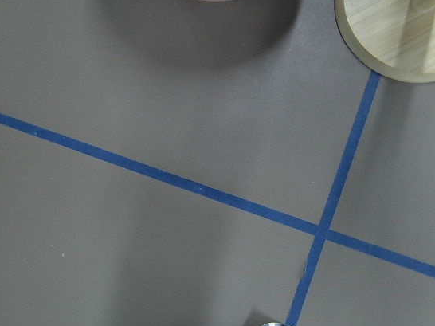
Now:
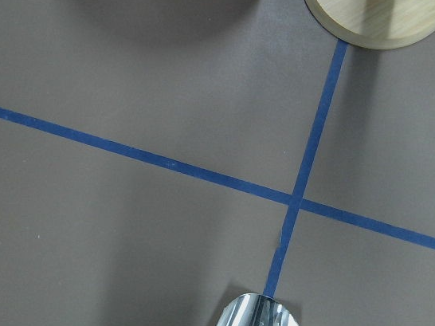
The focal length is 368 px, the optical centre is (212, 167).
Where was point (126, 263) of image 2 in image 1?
[149, 285]
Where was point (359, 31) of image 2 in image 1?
[393, 64]
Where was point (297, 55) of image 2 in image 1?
[329, 84]
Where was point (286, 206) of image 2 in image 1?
[312, 237]
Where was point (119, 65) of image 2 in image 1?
[151, 87]
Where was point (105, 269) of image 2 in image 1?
[128, 291]
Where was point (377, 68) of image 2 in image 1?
[409, 101]
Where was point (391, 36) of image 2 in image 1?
[426, 70]
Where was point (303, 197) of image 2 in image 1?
[330, 228]
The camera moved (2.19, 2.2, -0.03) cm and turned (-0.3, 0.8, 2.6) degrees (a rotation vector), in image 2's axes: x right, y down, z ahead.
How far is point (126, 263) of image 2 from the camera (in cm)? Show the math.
Match in image 1: (149, 285)
Lens distortion: small
With the camera's turn undone = (149, 285) rotated by (0.3, -0.8, -2.6) degrees = (149, 286)
Shift in x = 149 - 126 = 23 px
Pixels from centre = 149 - 212 = -63 px
Depth = (focal length × move right - pixels from centre × move ahead) / shift = (368 × 2.19 - (-63) × (-0.03)) / 23 = (805.92 - 1.89) / 23 = 804.03 / 23 = 35.0 cm
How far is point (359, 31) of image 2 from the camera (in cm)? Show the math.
Match in image 1: (393, 64)
Lens distortion: small
With the camera's turn undone = (393, 64) rotated by (0.3, -0.8, -2.6) degrees = (382, 55)
Shift in y = 55 - 31 = 24 px
Pixels from centre = 55 - 167 = -112 px
Depth = (focal length × move down - pixels from centre × move ahead) / shift = (368 × 2.2 - (-112) × (-0.03)) / 24 = (809.6 - 3.36) / 24 = 806.24 / 24 = 33.6 cm
